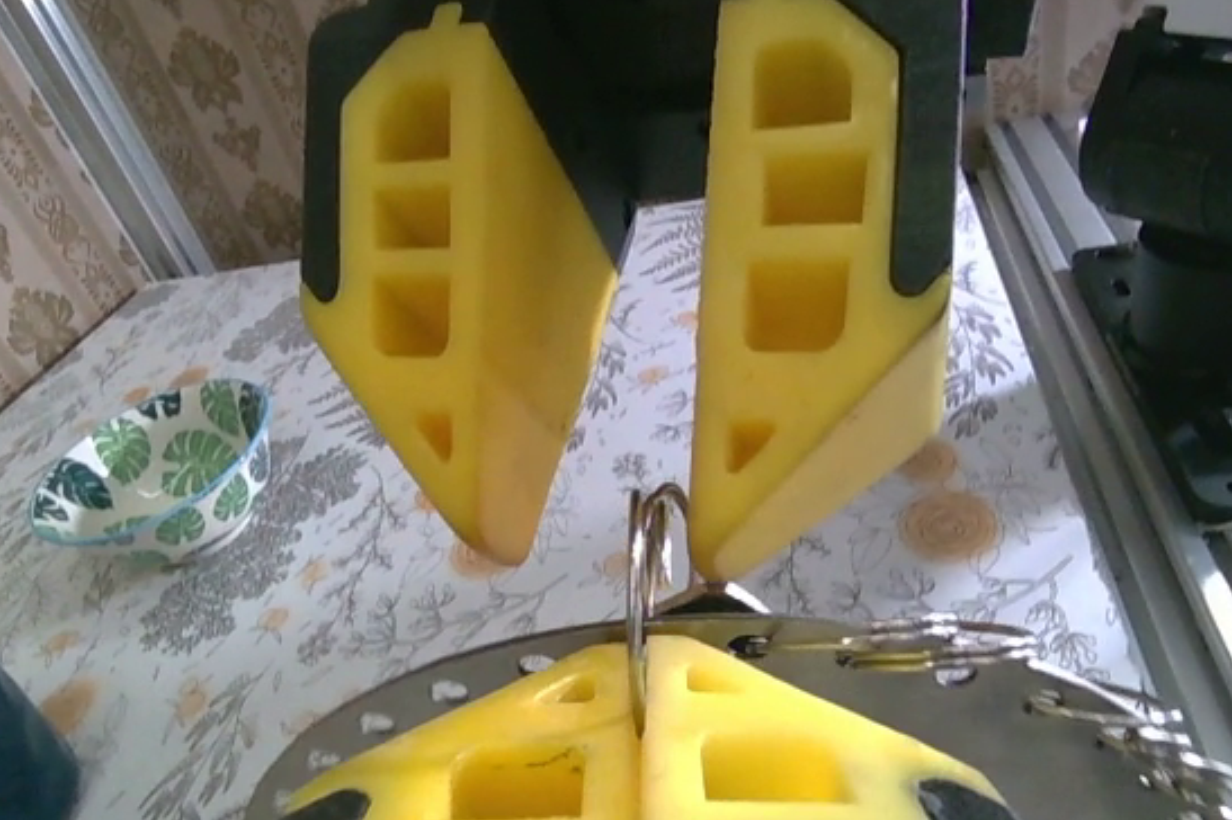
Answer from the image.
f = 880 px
Checking: how far is the leaf-patterned bowl seen at [165, 478] from my camera right now? Answer: Close to 488 millimeters.
Tell me how wide the leaf-patterned bowl seen at [165, 478] is. Answer: I'd estimate 116 millimeters.
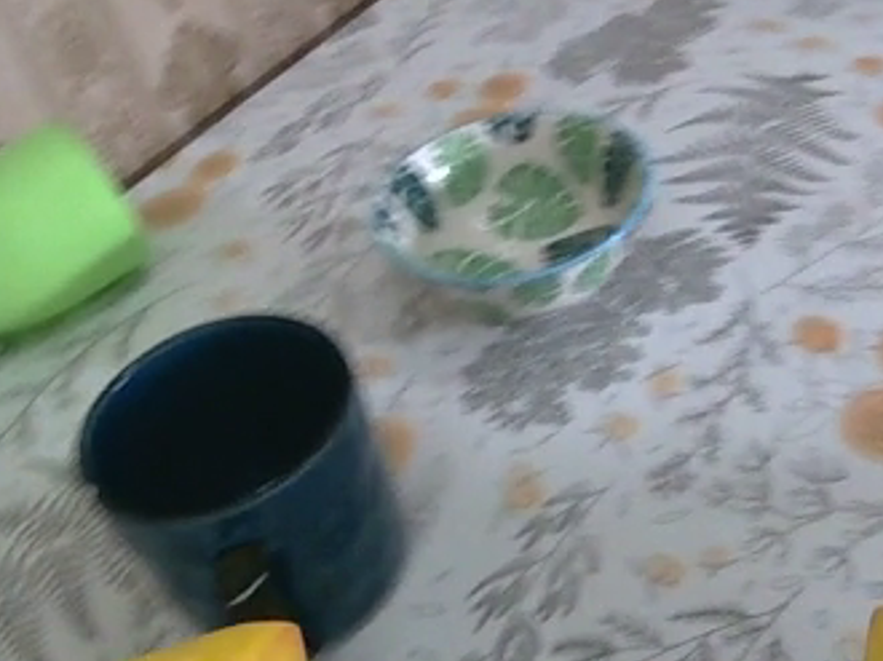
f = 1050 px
Checking: how far is the leaf-patterned bowl seen at [517, 210] from my camera right now? Answer: Close to 502 millimeters.
Tell me how wide the glossy blue mug seen at [231, 458] is. Answer: I'd estimate 76 millimeters.
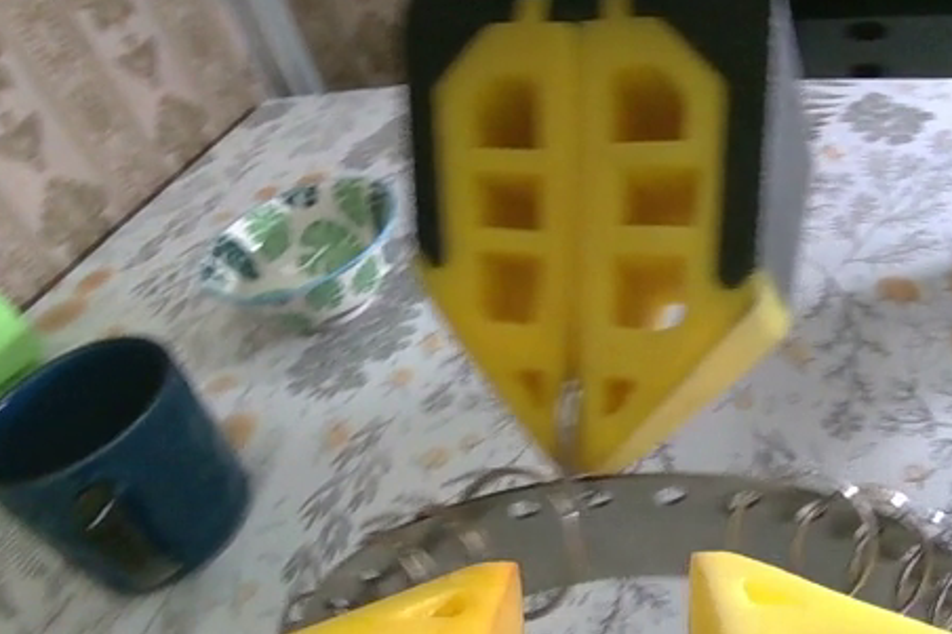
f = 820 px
Checking: how far is the small leaf-patterned bowl seen at [300, 260] from my camera right now? Answer: Close to 534 millimeters.
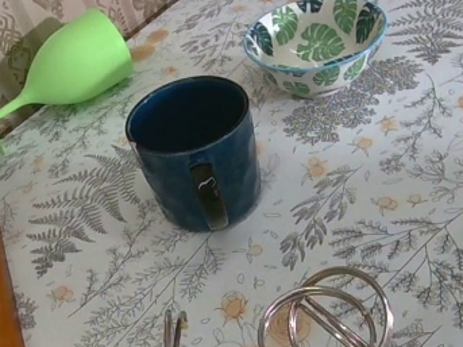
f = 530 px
Checking: how far is the small leaf-patterned bowl seen at [313, 45] from my camera right now? Answer: Close to 512 millimeters.
